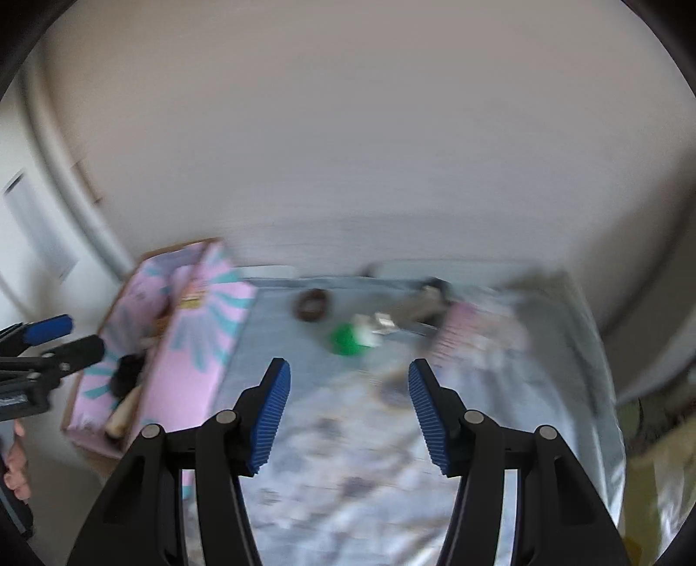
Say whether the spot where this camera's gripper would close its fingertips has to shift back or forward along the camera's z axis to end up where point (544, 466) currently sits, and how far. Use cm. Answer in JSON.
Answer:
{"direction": "back", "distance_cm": 8.2}

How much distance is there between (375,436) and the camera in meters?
0.258

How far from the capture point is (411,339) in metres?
0.311

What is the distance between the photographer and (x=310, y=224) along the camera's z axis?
300 mm

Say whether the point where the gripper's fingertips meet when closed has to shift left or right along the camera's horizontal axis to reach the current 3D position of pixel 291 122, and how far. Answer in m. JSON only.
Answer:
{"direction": "left", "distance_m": 0.055}

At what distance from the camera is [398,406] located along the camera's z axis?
274 millimetres

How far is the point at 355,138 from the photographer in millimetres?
219

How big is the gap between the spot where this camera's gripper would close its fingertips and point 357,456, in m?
0.184

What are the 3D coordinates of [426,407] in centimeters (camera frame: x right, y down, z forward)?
(2.9, 4.3, 8.9)

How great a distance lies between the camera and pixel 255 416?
0.252ft

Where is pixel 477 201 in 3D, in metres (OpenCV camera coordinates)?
(0.137, -0.095, 0.248)

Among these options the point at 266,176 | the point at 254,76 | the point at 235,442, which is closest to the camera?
the point at 235,442

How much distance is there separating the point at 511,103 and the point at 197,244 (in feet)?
1.368

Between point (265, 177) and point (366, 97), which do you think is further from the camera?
point (265, 177)

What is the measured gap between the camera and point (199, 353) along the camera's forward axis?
0.991ft

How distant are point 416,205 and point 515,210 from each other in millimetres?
116

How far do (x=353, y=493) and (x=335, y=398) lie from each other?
0.113 m

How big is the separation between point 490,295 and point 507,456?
0.295 m

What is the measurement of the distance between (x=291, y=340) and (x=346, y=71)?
0.314 metres

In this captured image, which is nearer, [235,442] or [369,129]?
[235,442]

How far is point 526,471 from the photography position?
0.055 m

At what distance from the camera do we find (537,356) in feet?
0.849

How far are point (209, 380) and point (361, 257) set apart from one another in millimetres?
258

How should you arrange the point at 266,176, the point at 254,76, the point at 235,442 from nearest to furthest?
the point at 235,442 < the point at 254,76 < the point at 266,176

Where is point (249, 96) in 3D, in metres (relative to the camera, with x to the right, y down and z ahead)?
(-0.093, -0.183, 0.190)

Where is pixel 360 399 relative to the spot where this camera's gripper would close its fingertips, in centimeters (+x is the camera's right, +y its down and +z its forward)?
(1.3, 8.5, 15.4)

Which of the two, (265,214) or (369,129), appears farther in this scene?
(265,214)
